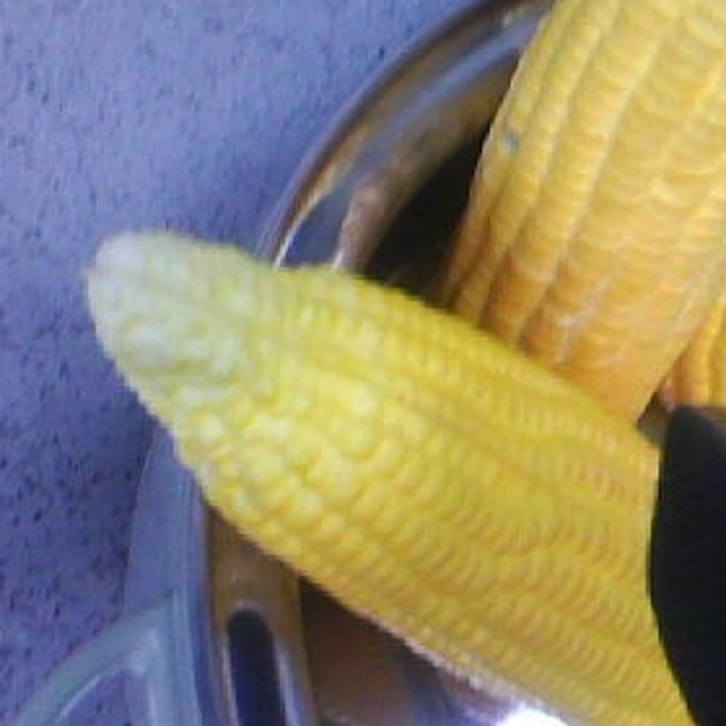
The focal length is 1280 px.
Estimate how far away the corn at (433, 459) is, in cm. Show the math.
Actual size ≈ 4.4 cm
Edges: (345, 605), (503, 346)
Size in the image = √((503 - 345)² + (605 - 346)²) = 303 px
Distance = focal length × actual size / size in the image = 1280 × 4.4 / 303 = 18.6 cm
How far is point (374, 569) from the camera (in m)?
0.18
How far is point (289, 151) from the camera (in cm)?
37.3
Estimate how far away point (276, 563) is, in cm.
20.3
